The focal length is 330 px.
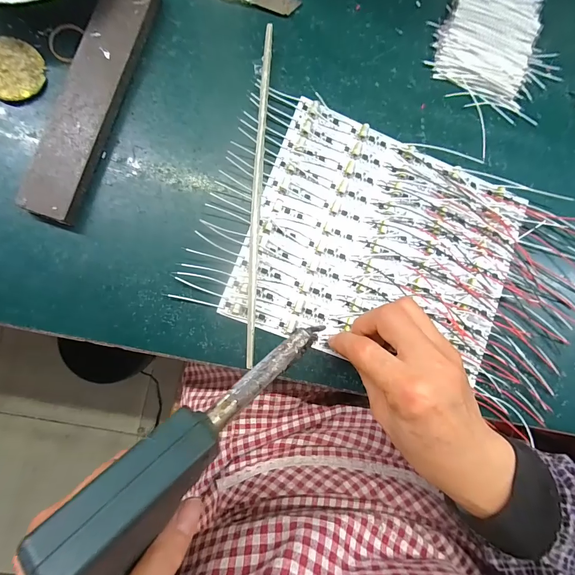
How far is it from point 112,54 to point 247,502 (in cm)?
37.5

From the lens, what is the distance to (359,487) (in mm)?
282

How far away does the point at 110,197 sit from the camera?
0.26 metres

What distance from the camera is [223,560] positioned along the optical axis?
21.1 cm

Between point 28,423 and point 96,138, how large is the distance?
0.84 m

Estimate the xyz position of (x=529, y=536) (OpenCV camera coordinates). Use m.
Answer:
(0.152, 0.156, 0.208)

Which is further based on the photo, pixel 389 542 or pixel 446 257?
pixel 446 257

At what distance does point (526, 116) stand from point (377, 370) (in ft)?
0.98

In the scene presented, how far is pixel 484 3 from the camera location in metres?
0.30

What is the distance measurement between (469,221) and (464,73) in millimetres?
139

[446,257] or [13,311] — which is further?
[446,257]

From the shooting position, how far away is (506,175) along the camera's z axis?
313 mm

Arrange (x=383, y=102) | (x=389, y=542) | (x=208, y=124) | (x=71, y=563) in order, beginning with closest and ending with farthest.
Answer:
(x=71, y=563) → (x=389, y=542) → (x=208, y=124) → (x=383, y=102)

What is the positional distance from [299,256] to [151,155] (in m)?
0.14

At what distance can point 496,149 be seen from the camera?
314 millimetres

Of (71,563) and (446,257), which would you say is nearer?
(71,563)

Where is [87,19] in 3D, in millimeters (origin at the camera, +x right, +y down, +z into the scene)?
(-153, -204, 253)

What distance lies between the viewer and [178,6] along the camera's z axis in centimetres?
27.0

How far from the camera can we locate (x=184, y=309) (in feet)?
0.86

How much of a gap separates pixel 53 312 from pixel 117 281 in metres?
0.05

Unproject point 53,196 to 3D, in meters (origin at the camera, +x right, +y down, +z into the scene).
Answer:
(-0.166, -0.065, 0.235)

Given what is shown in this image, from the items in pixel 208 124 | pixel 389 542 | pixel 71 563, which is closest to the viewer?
pixel 71 563

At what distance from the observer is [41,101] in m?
0.25
